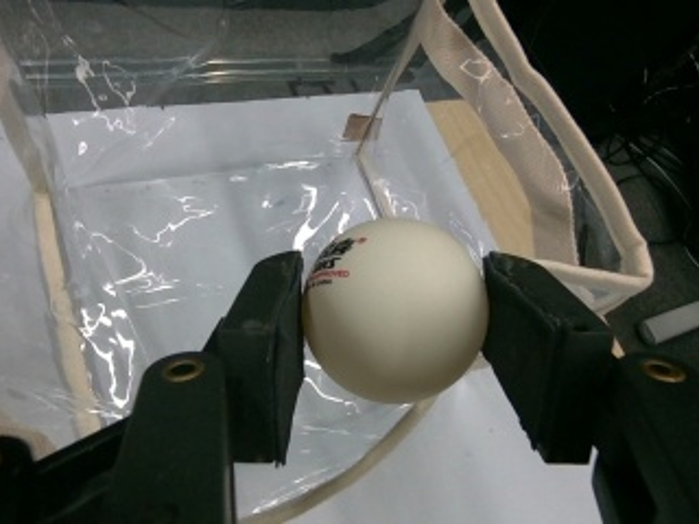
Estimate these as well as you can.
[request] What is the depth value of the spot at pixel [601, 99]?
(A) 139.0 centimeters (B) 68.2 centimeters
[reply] (A)
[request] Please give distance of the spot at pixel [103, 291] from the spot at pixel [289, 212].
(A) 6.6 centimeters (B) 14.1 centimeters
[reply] (B)
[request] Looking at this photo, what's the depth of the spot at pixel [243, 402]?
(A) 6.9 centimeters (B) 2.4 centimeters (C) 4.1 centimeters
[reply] (A)
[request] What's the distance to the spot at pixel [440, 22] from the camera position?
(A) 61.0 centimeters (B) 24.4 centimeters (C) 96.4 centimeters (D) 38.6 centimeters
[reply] (B)
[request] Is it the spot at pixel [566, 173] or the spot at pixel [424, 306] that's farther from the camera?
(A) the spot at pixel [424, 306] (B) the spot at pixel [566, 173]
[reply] (B)
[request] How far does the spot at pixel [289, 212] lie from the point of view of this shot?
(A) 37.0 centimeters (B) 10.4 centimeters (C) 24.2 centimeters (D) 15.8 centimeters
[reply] (A)
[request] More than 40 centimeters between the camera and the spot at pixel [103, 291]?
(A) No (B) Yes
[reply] (A)
